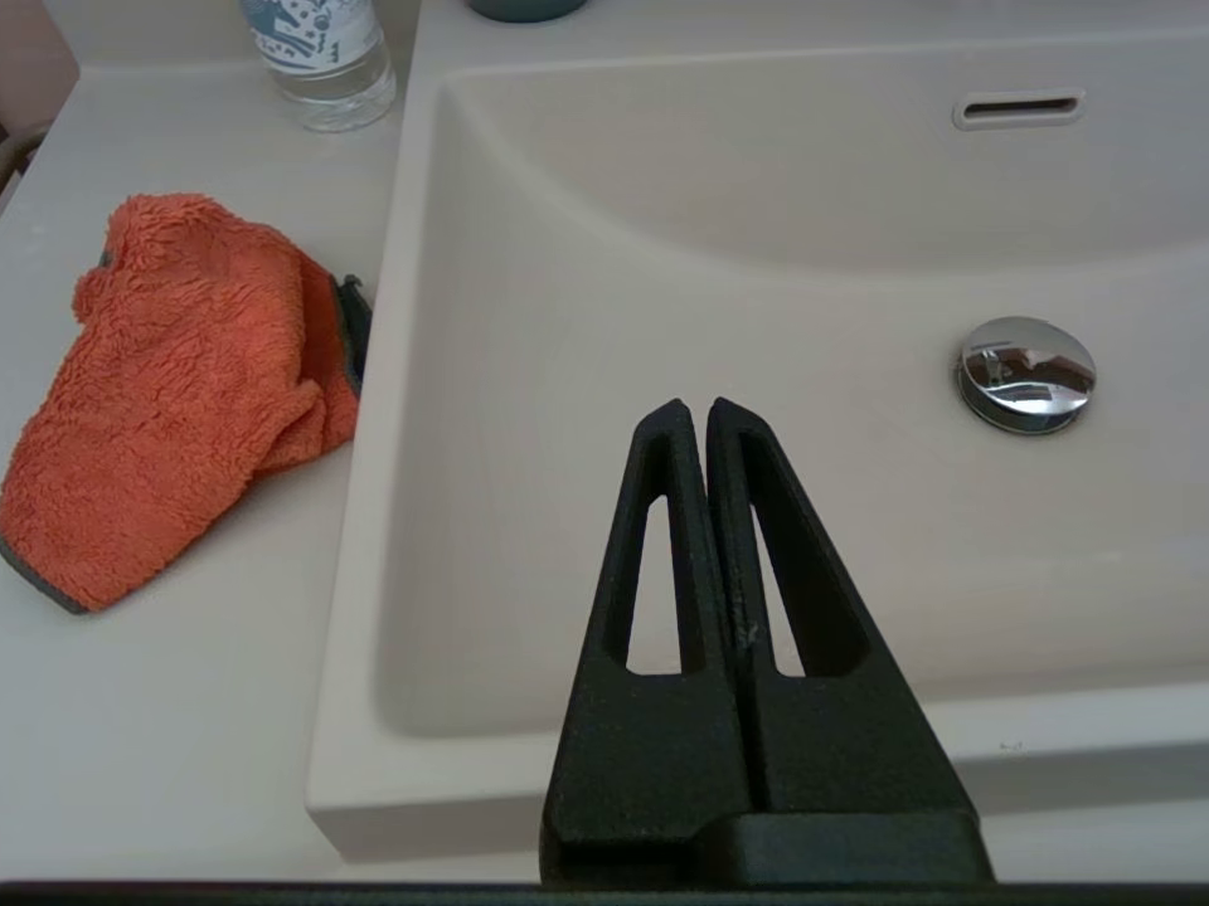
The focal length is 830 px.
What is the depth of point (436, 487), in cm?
28.8
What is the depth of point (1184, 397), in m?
0.41
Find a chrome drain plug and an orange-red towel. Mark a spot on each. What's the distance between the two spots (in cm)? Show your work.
Chrome drain plug: pixel (1027, 374), depth ≈ 41.9 cm
Orange-red towel: pixel (173, 389), depth ≈ 29.7 cm
Offset in the image plane ≈ 36.9 cm
Depth offset = 41.9 - 29.7 = 12.2 cm
Straight-line distance = √(offset in the image plane² + depth offset²) = √(36.9² + 12.2²) = 38.9 cm
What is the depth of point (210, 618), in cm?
30.4
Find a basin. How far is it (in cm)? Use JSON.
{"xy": [703, 251], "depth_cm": 46.3}
